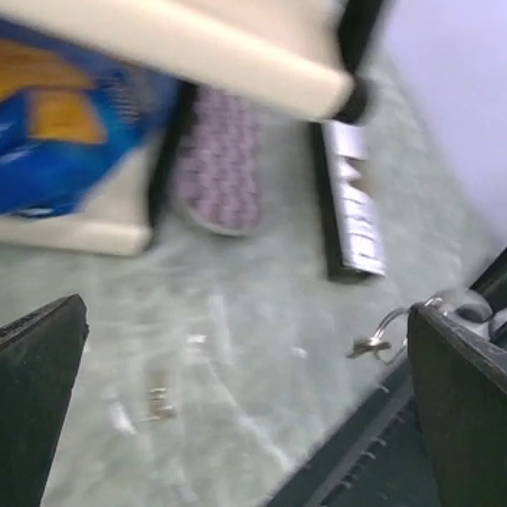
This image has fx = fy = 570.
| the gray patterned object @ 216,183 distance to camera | 0.483m |
